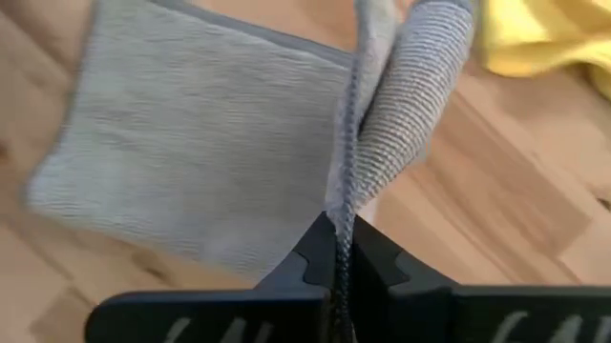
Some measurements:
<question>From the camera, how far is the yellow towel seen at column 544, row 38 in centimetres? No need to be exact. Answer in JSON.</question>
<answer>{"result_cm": 18}</answer>
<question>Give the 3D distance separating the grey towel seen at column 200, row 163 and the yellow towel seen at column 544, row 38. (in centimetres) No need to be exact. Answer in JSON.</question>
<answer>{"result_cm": 22}</answer>
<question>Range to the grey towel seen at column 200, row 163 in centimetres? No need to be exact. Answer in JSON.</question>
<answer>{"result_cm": 19}</answer>
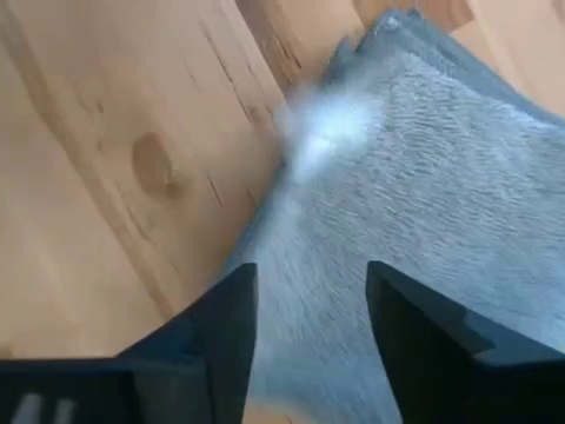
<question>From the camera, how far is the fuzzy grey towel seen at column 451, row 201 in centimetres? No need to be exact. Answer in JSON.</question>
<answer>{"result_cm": 16}</answer>
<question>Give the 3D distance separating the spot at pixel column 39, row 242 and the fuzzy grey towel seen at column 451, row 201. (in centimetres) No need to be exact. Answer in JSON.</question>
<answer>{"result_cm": 18}</answer>
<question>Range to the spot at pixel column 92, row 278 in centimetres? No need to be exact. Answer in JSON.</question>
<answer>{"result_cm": 17}</answer>
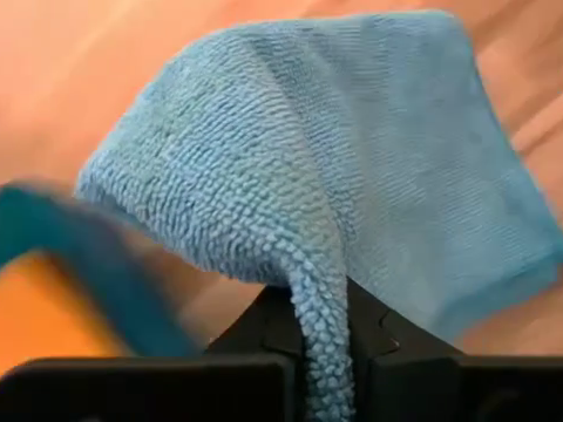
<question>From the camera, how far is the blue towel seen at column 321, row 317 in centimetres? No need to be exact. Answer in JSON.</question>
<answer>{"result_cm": 7}</answer>
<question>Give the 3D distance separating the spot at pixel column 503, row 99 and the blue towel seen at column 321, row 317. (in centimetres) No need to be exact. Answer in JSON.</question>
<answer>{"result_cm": 18}</answer>
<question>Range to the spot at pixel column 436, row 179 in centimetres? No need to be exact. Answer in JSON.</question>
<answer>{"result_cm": 18}</answer>
